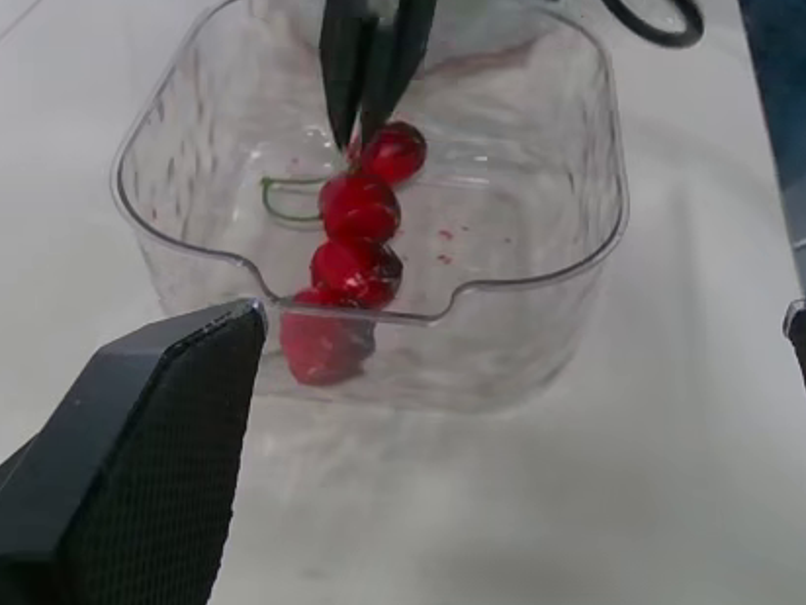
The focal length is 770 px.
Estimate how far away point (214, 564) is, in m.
0.082
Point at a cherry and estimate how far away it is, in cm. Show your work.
Location: (358, 204)
Endpoints: (319, 207), (398, 207)
Size in the image = 398 - 319 = 79 px
Real size ≈ 2.8 cm
Distance = focal length × real size / size in the image = 770 × 2.8 / 79 = 27.3 cm
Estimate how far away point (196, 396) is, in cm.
7.8
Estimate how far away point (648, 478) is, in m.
0.242
